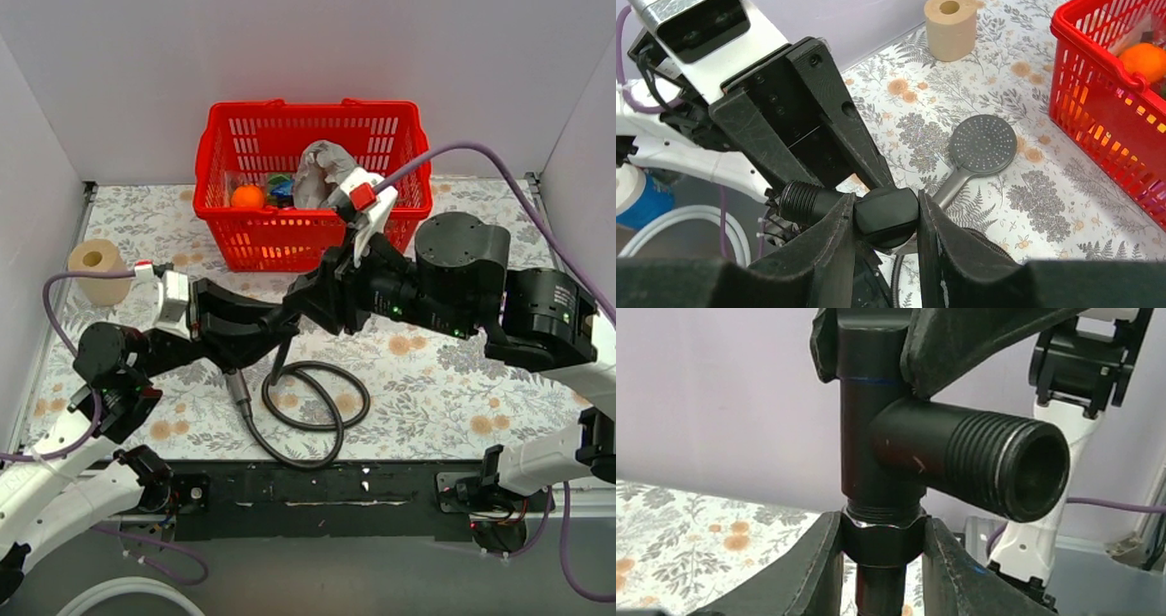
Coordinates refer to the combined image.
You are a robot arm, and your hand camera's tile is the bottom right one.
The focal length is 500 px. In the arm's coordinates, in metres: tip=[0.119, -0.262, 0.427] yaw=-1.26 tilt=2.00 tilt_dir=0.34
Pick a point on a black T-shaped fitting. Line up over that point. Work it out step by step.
Black T-shaped fitting: at (918, 436)
Going straight down, the gripper lands at: (883, 526)
Offset right in the image ≈ 0.004 m
Offset up in the image ≈ -0.026 m, after correcting for the viewing angle (in raw pixels, the point is above the landing spot)
Image right, in the arm's axes = (cos(yaw), sin(yaw)) = (cos(-1.26), sin(-1.26)) = (0.306, -0.952)
Image up, in the arm's axes = (-sin(yaw), cos(yaw)) = (0.952, 0.306)
Move = offset right · image right + offset up · image up = 0.004 · (0.306, -0.952) + (-0.026) · (0.952, 0.306) = (-0.024, -0.012) m
Target = tip + move = (0.119, -0.262) + (-0.024, -0.012) = (0.095, -0.274) m
Distance to move = √((-0.024)² + (-0.012)²) = 0.027 m
Lined up already (within 0.02 m)? 0.027 ≥ 0.02, so no
